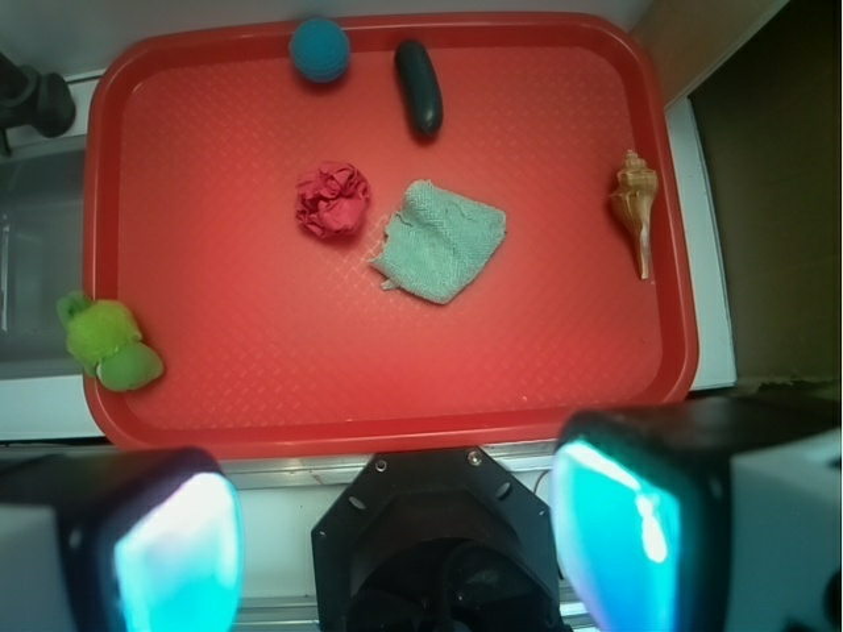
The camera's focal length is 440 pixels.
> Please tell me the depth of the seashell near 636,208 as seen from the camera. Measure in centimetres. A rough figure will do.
29
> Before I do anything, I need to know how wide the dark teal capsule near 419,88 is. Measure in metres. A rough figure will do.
0.03
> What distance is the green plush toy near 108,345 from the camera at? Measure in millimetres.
270
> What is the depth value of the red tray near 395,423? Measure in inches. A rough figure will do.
11
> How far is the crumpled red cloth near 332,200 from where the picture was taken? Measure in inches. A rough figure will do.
11
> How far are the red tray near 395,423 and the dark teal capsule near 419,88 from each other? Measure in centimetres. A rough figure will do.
23
